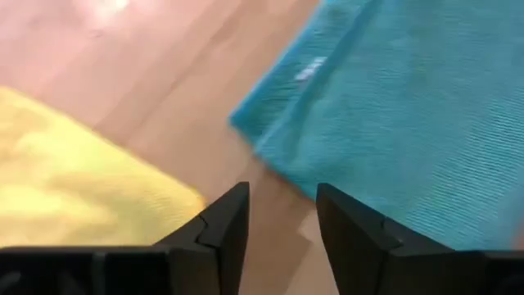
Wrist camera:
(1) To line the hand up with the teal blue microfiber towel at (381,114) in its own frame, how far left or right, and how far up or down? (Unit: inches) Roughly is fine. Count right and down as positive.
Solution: (2, -1)
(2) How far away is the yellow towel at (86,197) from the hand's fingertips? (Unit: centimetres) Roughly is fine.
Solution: 11
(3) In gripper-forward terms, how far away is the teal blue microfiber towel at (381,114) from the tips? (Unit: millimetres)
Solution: 53
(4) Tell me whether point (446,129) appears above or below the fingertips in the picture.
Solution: above
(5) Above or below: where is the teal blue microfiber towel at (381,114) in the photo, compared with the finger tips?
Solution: above
